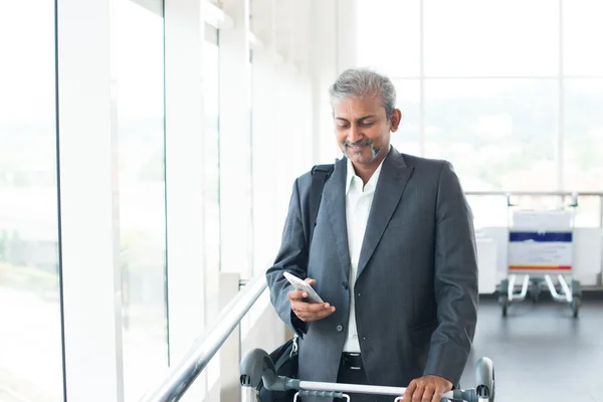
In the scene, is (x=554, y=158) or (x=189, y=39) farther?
(x=554, y=158)

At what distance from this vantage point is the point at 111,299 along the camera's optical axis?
2.88 m

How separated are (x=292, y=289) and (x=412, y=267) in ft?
1.09

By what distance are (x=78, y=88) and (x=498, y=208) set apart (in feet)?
27.4

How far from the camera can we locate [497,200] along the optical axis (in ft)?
34.6

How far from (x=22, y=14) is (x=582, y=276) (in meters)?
8.39

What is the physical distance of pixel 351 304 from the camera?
2.30 m

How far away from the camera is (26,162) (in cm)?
281

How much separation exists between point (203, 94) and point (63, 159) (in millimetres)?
1431

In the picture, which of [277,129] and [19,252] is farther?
[277,129]

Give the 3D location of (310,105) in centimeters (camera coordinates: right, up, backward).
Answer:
(9, 102, -904)

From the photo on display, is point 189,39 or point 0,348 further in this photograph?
point 189,39

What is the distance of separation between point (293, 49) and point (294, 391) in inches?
245

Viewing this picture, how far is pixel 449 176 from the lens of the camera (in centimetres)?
230

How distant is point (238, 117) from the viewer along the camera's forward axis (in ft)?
17.9

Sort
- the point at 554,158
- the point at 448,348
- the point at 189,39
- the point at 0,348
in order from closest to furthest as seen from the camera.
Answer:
the point at 448,348, the point at 0,348, the point at 189,39, the point at 554,158

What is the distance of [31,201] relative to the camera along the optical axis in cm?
283

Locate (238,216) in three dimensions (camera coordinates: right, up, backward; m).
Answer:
(-0.41, -0.10, -5.54)

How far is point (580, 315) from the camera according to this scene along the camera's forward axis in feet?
29.3

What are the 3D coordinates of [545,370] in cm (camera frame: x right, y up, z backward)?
(193, -134, -675)

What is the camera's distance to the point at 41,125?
2859 mm

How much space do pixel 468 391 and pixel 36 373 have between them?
1.59m

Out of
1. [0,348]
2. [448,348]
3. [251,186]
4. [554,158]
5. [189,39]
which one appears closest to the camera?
[448,348]
